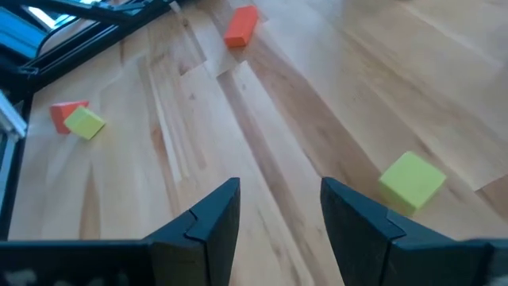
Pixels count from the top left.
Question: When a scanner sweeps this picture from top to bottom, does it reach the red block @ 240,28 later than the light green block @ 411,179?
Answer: no

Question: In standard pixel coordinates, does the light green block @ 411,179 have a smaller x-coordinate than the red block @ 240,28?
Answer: no

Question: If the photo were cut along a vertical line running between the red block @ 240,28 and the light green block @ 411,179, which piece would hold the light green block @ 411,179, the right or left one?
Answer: right

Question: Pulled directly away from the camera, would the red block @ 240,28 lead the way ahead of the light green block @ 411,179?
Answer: yes

